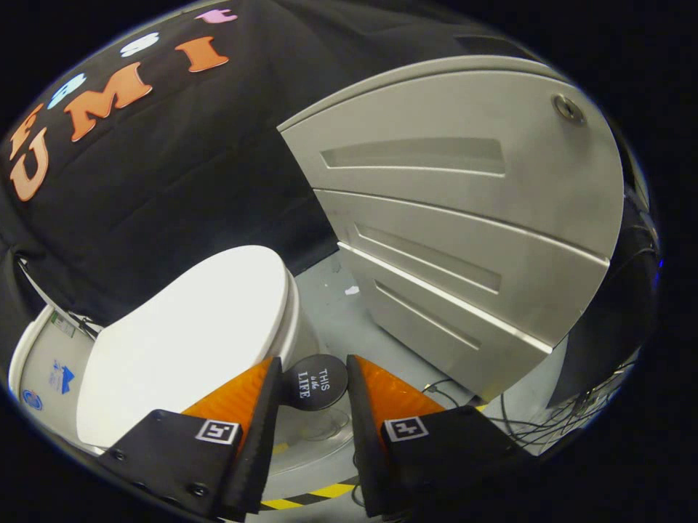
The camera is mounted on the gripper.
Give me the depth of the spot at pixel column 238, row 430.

It's roughly 58mm from the lens.

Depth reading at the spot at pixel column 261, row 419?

The camera is 72mm from the spot at pixel column 261, row 419.

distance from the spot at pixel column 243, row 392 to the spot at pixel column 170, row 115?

Close to 737mm.

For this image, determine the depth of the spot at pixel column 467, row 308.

About 167mm.

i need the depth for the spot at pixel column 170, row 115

Approximately 381mm.

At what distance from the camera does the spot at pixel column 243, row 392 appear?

About 92mm.

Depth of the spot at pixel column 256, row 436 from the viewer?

It's about 60mm away.

